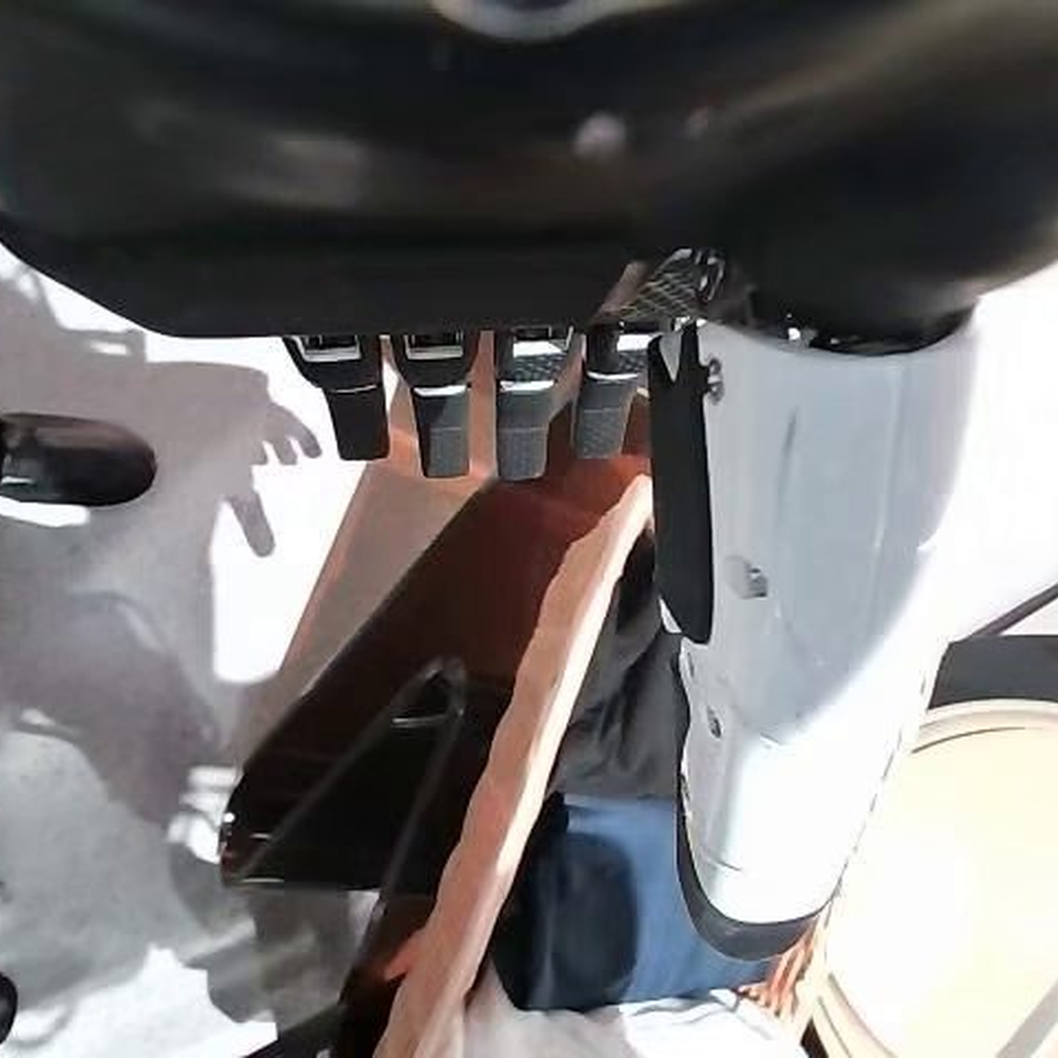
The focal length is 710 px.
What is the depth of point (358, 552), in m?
0.620
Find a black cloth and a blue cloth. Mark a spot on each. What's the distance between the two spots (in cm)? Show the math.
Black cloth: pixel (620, 750), depth ≈ 29.5 cm
Blue cloth: pixel (596, 931), depth ≈ 30.6 cm
Difference across the image ≈ 8.1 cm
Depth difference = 30.6 - 29.5 = 1.1 cm
Straight-line distance = sqrt(difference across the image^2 + depth difference^2) = sqrt(8.1^2 + 1.1^2) = 8.2 cm
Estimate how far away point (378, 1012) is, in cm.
29.4
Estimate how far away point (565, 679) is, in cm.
26.6
